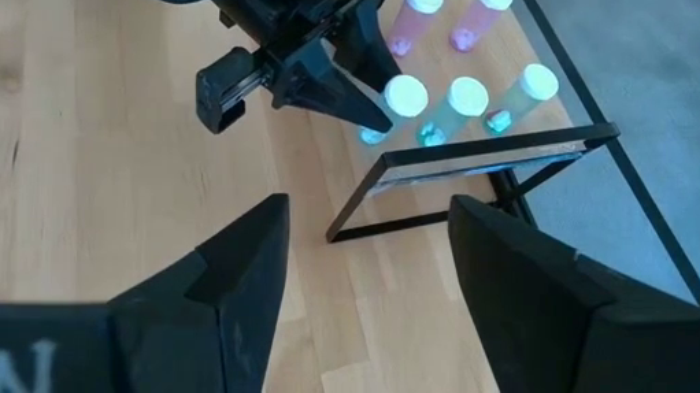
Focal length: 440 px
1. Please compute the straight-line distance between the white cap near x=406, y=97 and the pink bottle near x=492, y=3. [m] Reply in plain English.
Around 0.13 meters.
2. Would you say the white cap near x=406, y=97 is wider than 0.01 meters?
yes
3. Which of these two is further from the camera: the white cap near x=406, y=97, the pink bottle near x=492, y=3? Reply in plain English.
The pink bottle is the more distant one.
